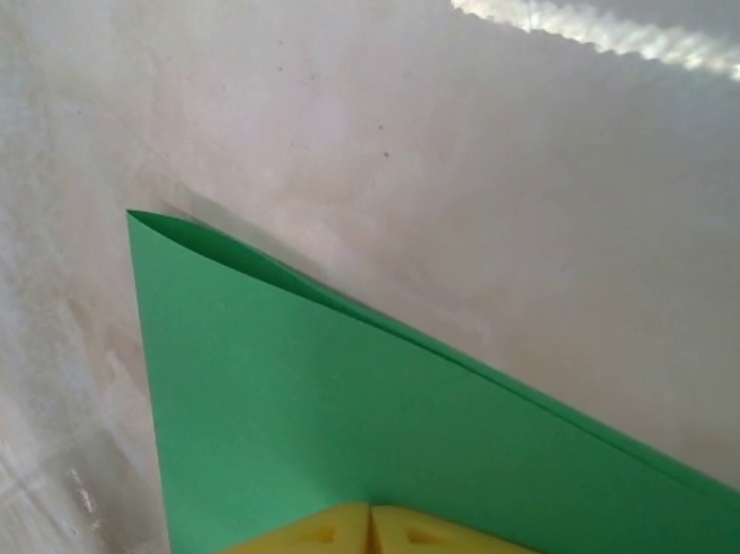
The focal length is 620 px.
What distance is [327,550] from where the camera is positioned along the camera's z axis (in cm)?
7.3

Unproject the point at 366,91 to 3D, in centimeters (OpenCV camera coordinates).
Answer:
(0.0, -2.1, 7.0)

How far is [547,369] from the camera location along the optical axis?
6.5cm

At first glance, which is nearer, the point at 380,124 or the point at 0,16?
the point at 380,124

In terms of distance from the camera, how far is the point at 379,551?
2.96 inches

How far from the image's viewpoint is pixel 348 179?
7.5 centimetres

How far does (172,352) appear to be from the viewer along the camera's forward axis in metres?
0.109

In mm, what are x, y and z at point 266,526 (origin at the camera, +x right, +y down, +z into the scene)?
(-18, 44, 108)

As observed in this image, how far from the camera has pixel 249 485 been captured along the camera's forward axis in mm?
107

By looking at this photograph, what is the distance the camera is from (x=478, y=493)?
74mm

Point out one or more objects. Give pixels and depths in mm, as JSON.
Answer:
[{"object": "paper", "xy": [344, 418], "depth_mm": 85}]

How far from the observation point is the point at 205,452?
114 mm

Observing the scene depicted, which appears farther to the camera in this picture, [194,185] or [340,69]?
[194,185]

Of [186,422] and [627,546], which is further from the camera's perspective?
[186,422]

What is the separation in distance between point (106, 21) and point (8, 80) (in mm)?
43

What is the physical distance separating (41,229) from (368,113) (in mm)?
101

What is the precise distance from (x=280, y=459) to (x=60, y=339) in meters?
0.084

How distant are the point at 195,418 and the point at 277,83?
64 millimetres
